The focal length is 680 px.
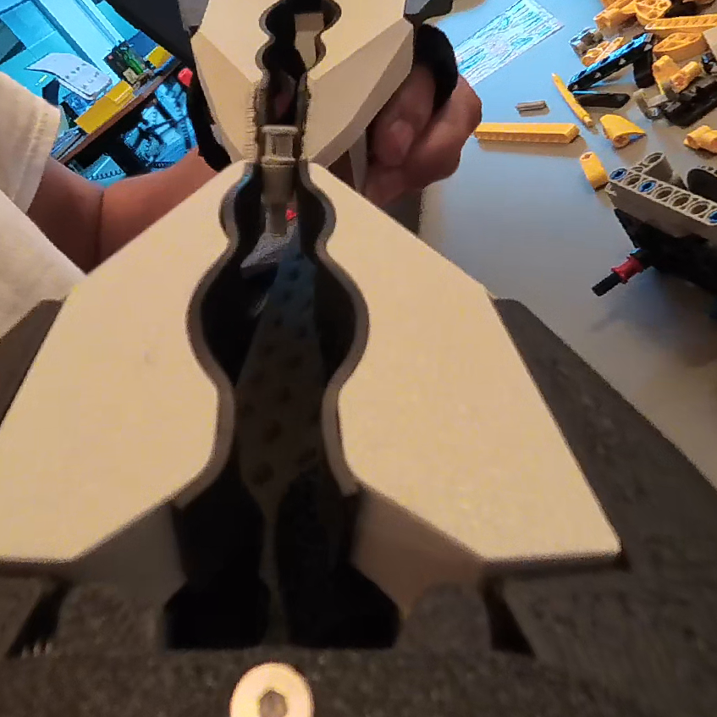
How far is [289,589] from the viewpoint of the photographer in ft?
0.770

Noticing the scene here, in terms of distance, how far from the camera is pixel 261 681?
57 millimetres

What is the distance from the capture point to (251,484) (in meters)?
0.283

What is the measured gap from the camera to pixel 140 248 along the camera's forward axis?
102 millimetres

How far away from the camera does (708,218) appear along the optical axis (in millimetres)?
200

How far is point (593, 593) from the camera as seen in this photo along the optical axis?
6.8cm

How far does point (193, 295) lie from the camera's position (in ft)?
0.308

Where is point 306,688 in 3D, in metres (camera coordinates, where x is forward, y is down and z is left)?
(0.056, 0.024, 0.005)

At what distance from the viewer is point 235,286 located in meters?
0.104

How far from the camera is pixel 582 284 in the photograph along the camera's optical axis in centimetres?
28.0
